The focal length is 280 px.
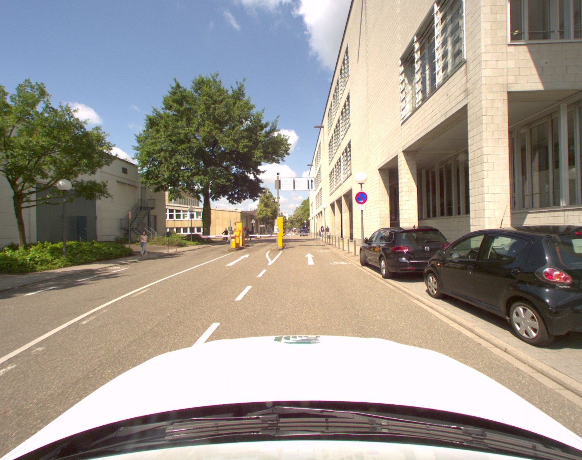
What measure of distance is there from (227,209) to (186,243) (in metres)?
22.3

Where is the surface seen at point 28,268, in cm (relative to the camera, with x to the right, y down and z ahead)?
(-1029, 148, 1126)

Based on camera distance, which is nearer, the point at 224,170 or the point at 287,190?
the point at 287,190

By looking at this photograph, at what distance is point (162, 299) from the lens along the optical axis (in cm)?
641

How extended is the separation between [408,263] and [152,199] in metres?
33.9

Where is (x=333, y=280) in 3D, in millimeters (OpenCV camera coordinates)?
(1248, 1441, 8238)

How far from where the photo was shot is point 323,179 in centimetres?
4681

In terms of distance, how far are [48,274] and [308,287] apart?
10170 mm

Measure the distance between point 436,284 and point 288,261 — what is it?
7.99 metres

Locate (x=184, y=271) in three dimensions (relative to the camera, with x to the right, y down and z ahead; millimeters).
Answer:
(-4041, 1539, 10828)

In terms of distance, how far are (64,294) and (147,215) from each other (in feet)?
88.4

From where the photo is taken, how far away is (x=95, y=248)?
1570 centimetres

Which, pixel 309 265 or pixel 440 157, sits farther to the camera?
pixel 440 157

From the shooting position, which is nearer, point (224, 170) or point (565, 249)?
point (565, 249)

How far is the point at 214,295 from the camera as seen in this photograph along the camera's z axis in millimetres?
6484

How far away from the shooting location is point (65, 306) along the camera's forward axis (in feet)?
19.6

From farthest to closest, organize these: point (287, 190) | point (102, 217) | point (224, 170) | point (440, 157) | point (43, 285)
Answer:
point (224, 170) > point (102, 217) > point (287, 190) > point (440, 157) > point (43, 285)

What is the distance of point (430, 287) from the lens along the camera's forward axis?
603 centimetres

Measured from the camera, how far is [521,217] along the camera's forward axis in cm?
935

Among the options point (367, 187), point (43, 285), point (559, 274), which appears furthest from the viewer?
point (367, 187)

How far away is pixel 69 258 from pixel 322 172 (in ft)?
132

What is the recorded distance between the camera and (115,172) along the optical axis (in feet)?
90.3

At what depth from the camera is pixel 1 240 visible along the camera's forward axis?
16.9 m
